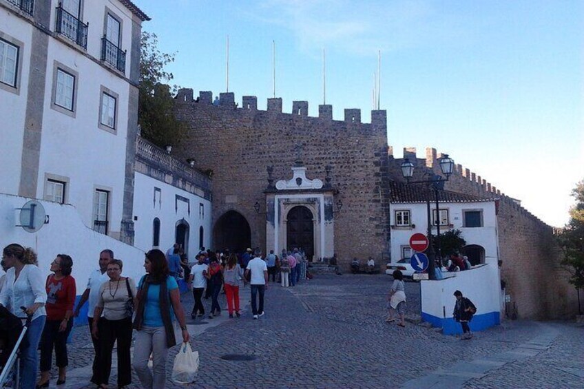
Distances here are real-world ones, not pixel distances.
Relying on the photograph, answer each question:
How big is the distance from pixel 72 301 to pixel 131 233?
37.1 feet

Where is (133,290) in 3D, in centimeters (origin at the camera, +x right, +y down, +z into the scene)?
(-174, 105, 575)

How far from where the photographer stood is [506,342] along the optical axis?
44.5ft

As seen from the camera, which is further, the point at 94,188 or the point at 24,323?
the point at 94,188

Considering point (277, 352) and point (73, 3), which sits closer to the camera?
point (277, 352)

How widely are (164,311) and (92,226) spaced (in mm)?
11070

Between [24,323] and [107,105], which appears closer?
[24,323]

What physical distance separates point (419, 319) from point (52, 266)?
991 cm

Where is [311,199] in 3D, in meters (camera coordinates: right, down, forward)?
(1.08, 0.26, 28.70)

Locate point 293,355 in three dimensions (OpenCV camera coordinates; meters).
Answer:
(0.02, 2.55, 8.30)

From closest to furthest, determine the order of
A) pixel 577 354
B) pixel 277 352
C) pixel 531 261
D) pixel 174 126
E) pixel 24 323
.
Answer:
pixel 24 323 < pixel 277 352 < pixel 577 354 < pixel 174 126 < pixel 531 261

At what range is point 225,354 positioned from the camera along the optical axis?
8.17m

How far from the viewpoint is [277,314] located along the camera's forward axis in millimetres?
12633

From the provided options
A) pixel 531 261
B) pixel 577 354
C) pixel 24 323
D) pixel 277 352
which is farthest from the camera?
pixel 531 261

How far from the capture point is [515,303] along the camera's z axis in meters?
30.3

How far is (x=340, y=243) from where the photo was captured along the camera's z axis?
2897 cm

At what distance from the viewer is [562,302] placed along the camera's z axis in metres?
37.7

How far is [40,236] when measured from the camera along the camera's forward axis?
999 cm

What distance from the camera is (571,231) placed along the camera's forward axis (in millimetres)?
30094

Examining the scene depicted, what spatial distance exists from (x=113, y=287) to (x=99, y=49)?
11973 mm

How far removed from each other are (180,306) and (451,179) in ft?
104

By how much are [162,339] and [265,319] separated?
274 inches

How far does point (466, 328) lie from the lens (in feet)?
43.7
